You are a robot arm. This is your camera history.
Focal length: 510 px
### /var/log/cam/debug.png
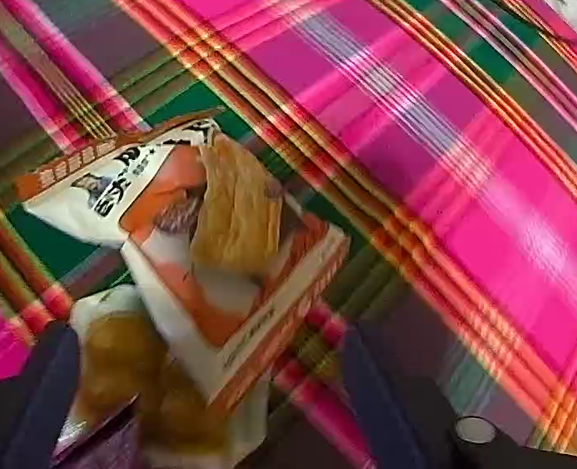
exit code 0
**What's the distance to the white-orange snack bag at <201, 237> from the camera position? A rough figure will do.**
15 centimeters

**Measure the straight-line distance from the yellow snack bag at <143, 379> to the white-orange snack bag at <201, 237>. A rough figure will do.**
5 centimeters

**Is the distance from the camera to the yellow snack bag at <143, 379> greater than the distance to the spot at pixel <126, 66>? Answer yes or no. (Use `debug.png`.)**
No

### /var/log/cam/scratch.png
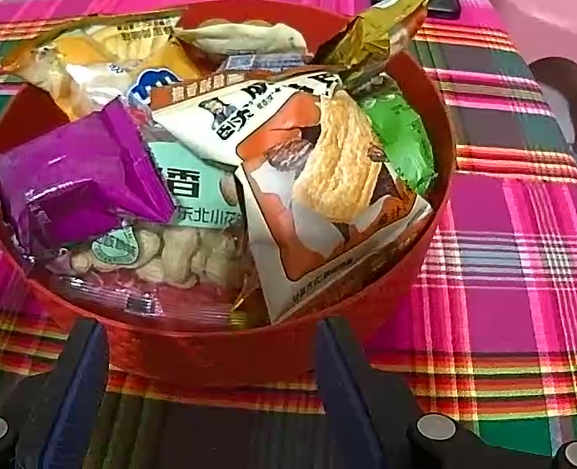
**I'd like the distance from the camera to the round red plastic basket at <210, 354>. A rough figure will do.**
16 centimeters

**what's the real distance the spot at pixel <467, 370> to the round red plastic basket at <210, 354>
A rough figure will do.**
11 centimeters

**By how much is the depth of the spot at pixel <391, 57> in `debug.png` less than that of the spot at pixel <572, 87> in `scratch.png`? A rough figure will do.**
30 centimeters

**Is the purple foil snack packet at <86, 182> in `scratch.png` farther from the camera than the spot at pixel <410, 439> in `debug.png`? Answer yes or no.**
Yes

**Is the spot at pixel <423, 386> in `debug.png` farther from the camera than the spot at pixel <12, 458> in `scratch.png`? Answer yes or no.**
Yes

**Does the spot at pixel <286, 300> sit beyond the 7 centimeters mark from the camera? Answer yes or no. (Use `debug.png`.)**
Yes

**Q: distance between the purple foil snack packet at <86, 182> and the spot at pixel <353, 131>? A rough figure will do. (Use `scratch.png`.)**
9 centimeters

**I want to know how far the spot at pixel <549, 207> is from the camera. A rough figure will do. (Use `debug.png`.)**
28 centimeters

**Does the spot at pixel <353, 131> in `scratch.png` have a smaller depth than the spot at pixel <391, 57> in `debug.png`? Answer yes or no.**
Yes

